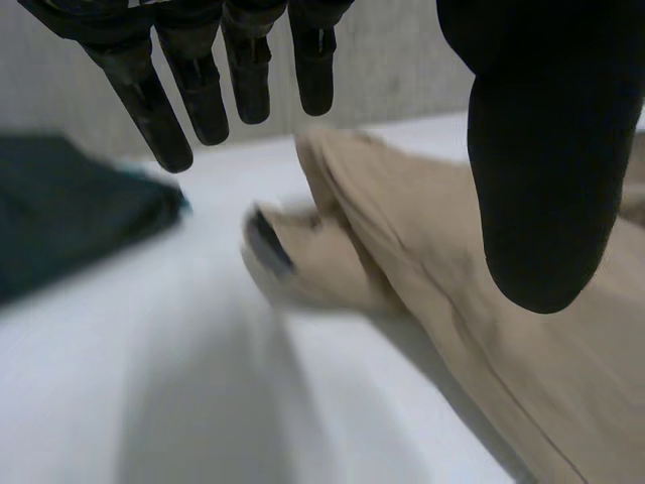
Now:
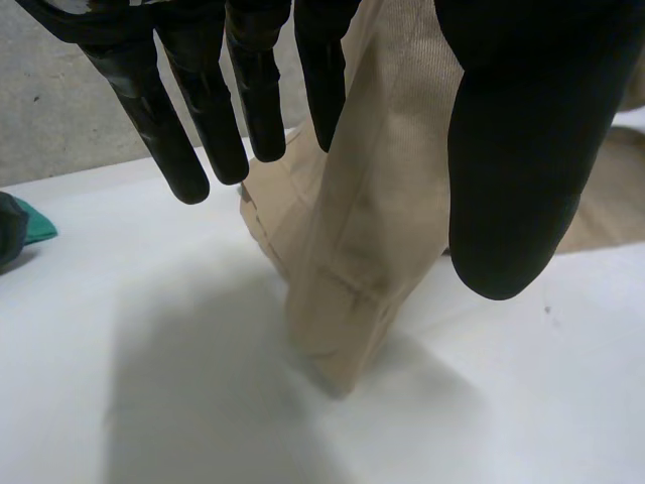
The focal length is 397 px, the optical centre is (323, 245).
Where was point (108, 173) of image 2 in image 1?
[209, 158]
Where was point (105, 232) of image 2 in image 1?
[224, 211]
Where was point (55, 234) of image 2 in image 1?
[190, 208]
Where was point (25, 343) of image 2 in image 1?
[198, 279]
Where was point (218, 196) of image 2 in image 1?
[301, 190]
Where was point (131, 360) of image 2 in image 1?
[262, 295]
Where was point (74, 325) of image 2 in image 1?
[223, 272]
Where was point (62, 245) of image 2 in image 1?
[197, 217]
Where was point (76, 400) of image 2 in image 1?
[237, 312]
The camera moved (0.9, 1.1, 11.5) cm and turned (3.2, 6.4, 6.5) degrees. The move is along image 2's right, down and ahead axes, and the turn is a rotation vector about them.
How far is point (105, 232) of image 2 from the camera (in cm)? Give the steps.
Same point in image 1: (224, 211)
Lens distortion: small
Without the rotation = (224, 211) rotated by (-3.2, -6.4, -6.5) degrees = (174, 247)
Disparity in x = 174 - 105 = 69 px
Pixels from centre = 174 - 323 = -149 px
Depth = (focal length × move right - pixels from centre × move ahead) / disparity = (397 × 0.9 - (-149) × 11.5) / 69 = (357.3 - (-1713.5)) / 69 = 2070.8 / 69 = 30.0 cm
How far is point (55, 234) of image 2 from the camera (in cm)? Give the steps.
Same point in image 1: (190, 208)
Lens distortion: small
Without the rotation = (190, 208) rotated by (-3.2, -6.4, -6.5) degrees = (137, 248)
Disparity in x = 137 - 55 = 82 px
Pixels from centre = 137 - 323 = -186 px
Depth = (focal length × move right - pixels from centre × move ahead) / disparity = (397 × 0.9 - (-186) × 11.5) / 82 = (357.3 - (-2139)) / 82 = 2496.3 / 82 = 30.4 cm
